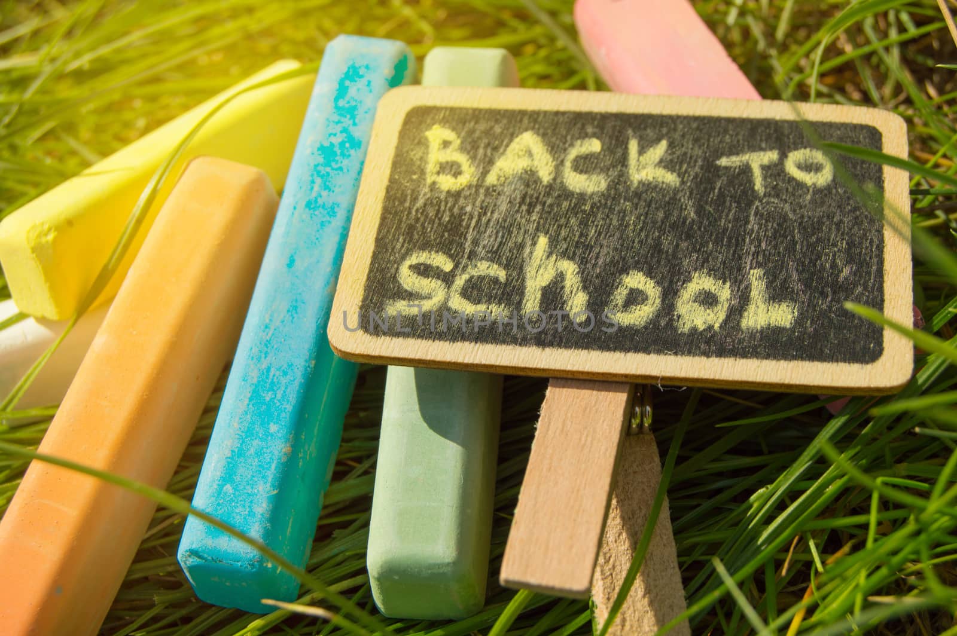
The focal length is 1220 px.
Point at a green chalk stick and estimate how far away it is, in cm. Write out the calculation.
Pixel: (439, 449)
Endpoints: (424, 617), (474, 51)
Apparent size = √((474 − 424)² + (617 − 51)²) = 568 px
Real size ≈ 6.5 cm
Distance from the camera = focal length × real size ÷ apparent size = 1220 × 6.5 ÷ 568 = 14.0 cm
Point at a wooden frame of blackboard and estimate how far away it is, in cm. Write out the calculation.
Pixel: (626, 363)
Endpoints: (349, 239), (908, 277)
Apparent size = √((908 − 349)² + (277 − 239)²) = 560 px
Real size ≈ 6.1 cm
Distance from the camera = focal length × real size ÷ apparent size = 1220 × 6.1 ÷ 560 = 13.3 cm
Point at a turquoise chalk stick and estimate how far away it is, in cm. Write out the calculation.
Pixel: (292, 351)
Endpoints: (234, 605), (359, 40)
Apparent size = √((359 − 234)² + (605 − 40)²) = 579 px
Real size ≈ 7.0 cm
Distance from the camera = focal length × real size ÷ apparent size = 1220 × 7.0 ÷ 579 = 14.7 cm
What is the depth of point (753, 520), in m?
0.14
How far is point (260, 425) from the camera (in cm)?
14.5
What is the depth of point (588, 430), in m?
0.13
